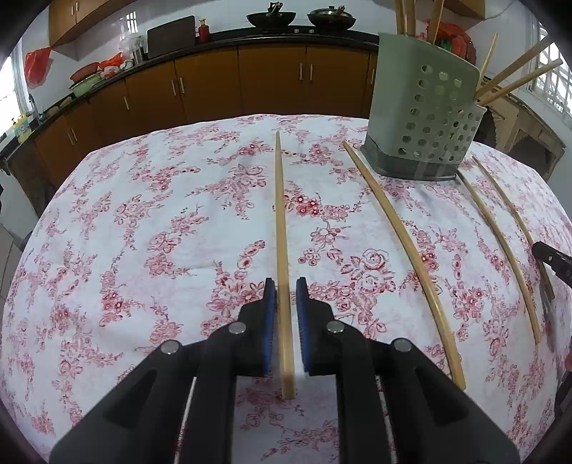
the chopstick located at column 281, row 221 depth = 165 mm
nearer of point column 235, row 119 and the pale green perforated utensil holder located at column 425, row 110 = the pale green perforated utensil holder located at column 425, row 110
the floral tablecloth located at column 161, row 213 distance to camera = 173 mm
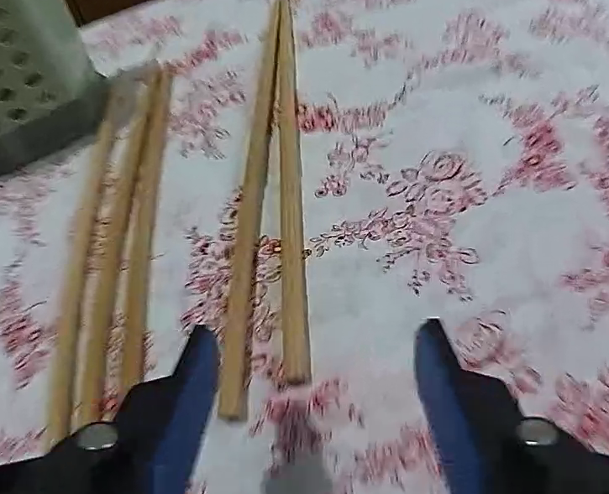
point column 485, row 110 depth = 222 mm
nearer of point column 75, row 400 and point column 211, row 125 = point column 75, row 400
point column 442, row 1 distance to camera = 288 mm
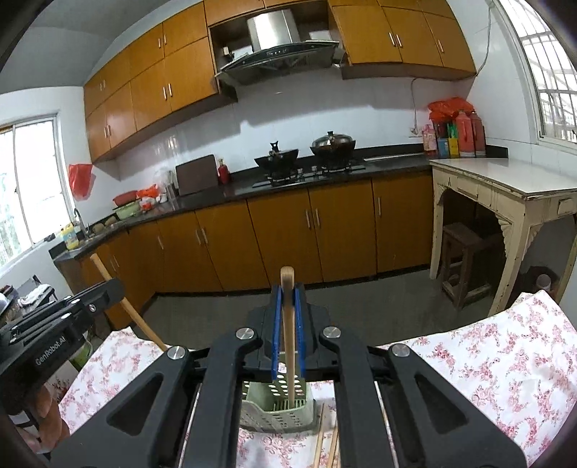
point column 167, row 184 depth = 1882 mm
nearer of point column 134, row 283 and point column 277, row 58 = point column 277, row 58
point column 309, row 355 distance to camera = 72 mm
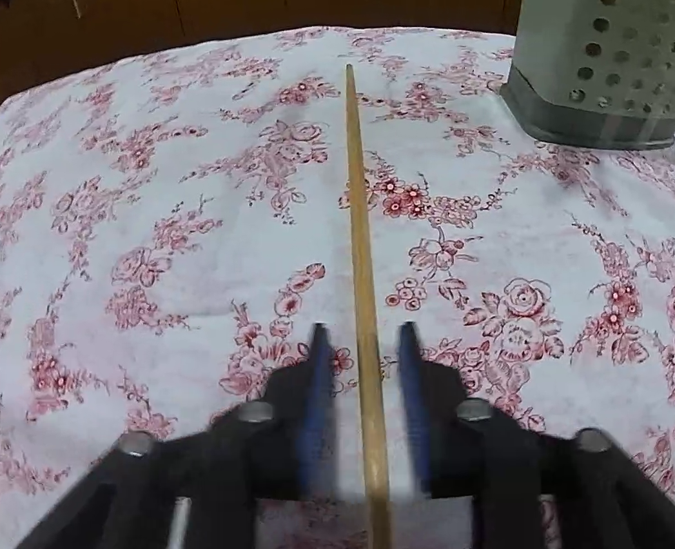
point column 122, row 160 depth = 201 mm
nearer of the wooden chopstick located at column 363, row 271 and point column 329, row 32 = the wooden chopstick located at column 363, row 271
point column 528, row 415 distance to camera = 114 mm
